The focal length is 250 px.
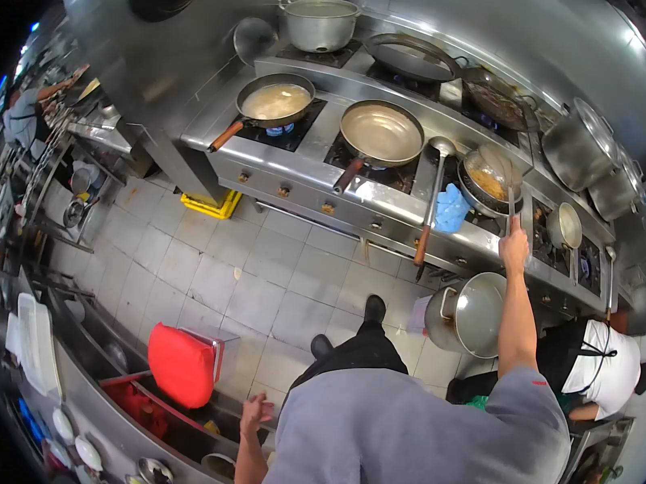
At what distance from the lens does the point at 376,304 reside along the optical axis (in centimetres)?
137.4

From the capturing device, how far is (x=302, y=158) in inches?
30.89

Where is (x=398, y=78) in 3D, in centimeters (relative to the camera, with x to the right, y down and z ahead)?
(30.0, -69.4, 84.5)

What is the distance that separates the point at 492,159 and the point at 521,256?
1.099ft

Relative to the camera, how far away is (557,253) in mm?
720

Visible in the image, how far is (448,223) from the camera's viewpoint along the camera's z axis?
28.04 inches

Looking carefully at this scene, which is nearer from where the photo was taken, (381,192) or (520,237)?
(520,237)

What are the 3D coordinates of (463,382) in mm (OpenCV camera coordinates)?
(844, 875, 1165)

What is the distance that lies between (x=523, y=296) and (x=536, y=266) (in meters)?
0.52

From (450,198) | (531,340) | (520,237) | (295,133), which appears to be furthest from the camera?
(295,133)

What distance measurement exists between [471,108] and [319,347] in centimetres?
136.2

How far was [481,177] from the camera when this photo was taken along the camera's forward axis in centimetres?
72.3

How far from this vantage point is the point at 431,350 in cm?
129.0

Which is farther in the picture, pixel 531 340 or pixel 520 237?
pixel 520 237

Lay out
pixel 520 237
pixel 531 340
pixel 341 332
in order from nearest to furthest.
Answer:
pixel 531 340 → pixel 520 237 → pixel 341 332

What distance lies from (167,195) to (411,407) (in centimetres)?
187.3

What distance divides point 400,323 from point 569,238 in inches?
41.27

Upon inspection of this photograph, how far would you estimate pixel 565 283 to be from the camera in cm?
65.0

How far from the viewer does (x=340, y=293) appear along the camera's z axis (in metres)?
1.41

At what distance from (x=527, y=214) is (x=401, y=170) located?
1.865 feet

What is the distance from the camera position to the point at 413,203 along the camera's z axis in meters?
0.74

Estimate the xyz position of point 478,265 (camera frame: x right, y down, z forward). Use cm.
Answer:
(62.1, 9.6, 85.0)
